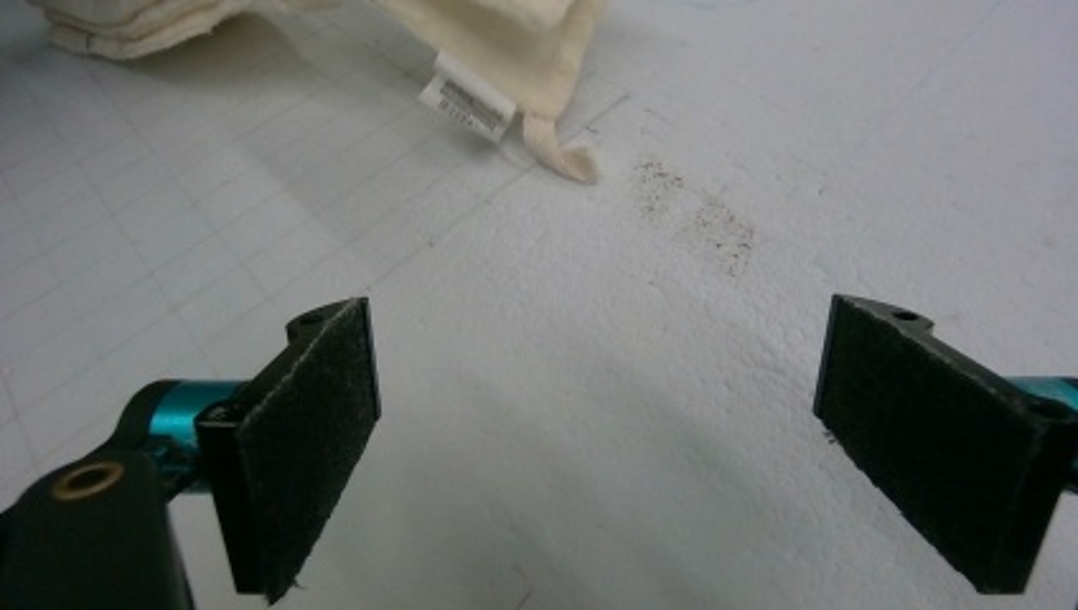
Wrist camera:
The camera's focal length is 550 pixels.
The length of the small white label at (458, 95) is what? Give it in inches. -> About 1.1 in.
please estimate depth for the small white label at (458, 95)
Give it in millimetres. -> About 181 mm.
